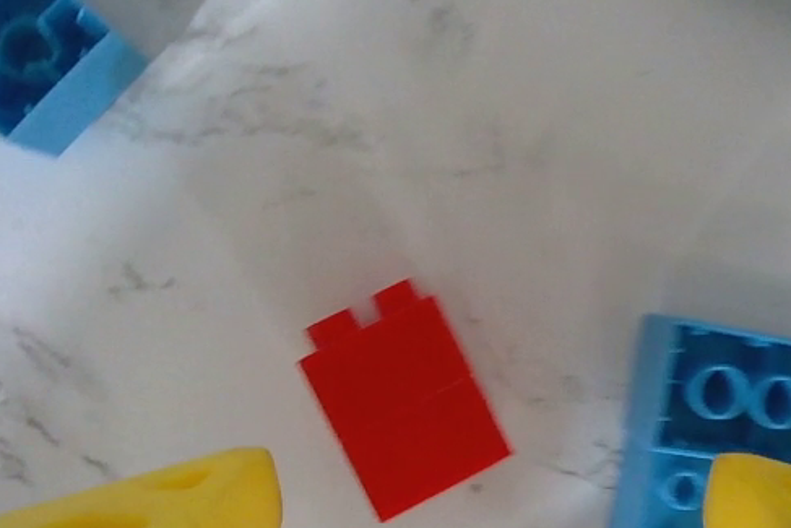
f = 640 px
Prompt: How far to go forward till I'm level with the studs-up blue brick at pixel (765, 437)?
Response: approximately 2.0 inches

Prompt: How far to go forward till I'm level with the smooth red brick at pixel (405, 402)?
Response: approximately 1.4 inches

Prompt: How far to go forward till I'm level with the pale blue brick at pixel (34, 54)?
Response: approximately 2.9 inches

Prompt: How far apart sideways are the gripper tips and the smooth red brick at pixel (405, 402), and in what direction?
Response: 0.7 inches left

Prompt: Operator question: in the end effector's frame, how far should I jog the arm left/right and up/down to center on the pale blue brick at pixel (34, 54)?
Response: 4.0 inches left; 1.9 inches up

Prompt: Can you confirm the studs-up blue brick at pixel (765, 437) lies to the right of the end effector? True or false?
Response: true

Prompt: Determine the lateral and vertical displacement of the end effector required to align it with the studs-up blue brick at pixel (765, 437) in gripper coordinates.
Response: 2.6 inches right; 1.4 inches down

